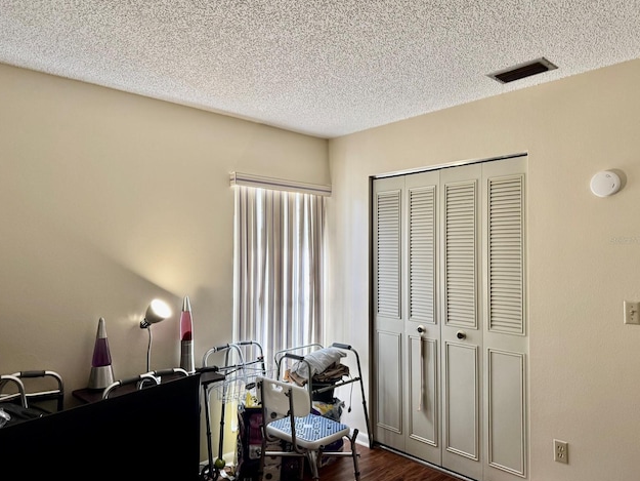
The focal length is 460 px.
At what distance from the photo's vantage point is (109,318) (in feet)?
8.85

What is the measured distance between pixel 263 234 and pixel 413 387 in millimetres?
1550

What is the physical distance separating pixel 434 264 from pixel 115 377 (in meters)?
2.15

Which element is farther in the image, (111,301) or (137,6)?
(111,301)

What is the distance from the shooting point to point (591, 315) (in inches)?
95.9

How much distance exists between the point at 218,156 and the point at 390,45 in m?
1.54

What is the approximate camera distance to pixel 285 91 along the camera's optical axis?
2753 mm

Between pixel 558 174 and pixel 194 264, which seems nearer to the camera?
pixel 558 174

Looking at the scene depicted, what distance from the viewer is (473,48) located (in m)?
2.15

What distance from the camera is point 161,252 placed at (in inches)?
115

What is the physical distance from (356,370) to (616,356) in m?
1.85

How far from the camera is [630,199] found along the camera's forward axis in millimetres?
2322

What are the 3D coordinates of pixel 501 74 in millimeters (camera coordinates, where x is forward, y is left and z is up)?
(2480, -970, 888)

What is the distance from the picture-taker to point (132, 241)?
110 inches

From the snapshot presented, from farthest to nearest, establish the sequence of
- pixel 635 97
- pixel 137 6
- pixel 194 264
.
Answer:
pixel 194 264 > pixel 635 97 > pixel 137 6

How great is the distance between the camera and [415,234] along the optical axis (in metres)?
3.34

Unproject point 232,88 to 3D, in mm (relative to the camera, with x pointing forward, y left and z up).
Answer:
(2697, 506, 882)

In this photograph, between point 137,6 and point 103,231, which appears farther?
point 103,231

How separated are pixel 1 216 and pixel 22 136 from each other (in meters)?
0.43

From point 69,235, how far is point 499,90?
2601mm

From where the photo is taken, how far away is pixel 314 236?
3.78 m

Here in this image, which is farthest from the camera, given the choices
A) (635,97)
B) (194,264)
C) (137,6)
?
(194,264)

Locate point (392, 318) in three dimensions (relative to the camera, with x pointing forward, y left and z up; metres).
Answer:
(3.47, -0.54, -0.58)
